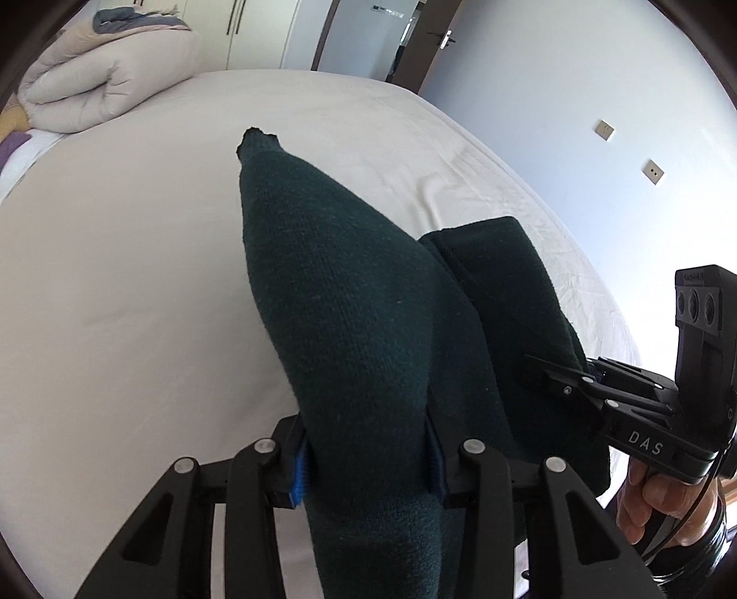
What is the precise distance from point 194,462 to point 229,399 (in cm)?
12.8

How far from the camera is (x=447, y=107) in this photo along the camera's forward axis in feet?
5.084

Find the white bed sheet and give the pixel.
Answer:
(115, 286)

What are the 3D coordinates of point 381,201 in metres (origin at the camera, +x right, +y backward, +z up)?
(0.018, -0.374, 0.164)

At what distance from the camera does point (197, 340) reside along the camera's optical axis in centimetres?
20.1

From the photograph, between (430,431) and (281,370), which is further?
(281,370)

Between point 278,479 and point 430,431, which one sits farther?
point 430,431

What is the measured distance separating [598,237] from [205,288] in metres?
1.508

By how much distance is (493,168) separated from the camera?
607 millimetres

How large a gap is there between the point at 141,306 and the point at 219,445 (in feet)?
0.486

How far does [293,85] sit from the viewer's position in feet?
2.234

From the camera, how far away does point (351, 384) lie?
84 mm

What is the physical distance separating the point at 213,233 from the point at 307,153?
0.240m

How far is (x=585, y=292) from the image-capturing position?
0.412 meters

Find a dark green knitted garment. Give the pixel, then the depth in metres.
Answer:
(349, 314), 0.092 metres

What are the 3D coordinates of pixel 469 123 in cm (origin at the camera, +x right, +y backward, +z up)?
(66.8, -146.7, 128.4)

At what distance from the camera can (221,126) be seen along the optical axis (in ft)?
1.357

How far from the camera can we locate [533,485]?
61mm

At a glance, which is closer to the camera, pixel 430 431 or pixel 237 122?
pixel 430 431
